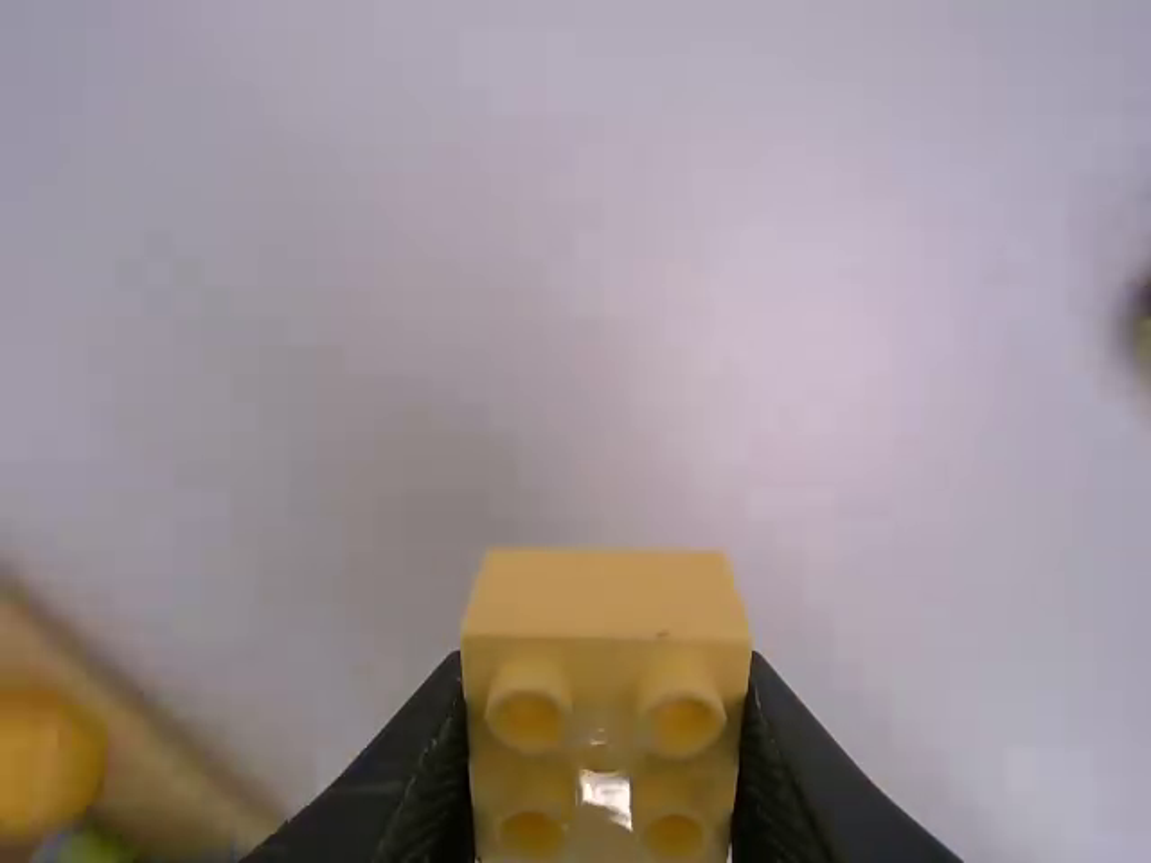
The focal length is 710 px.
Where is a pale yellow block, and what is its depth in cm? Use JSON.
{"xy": [605, 657], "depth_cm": 7.7}
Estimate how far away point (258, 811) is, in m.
0.21
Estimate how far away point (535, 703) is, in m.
0.08
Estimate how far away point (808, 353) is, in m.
0.19
